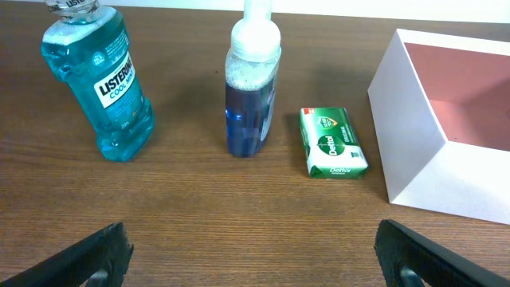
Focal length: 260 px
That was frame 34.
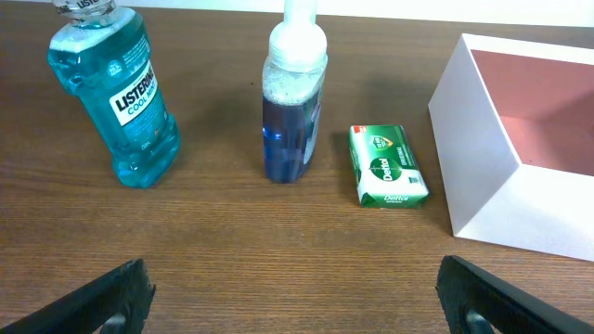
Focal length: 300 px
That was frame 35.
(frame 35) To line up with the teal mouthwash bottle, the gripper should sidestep left.
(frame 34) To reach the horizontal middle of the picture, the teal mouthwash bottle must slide right.
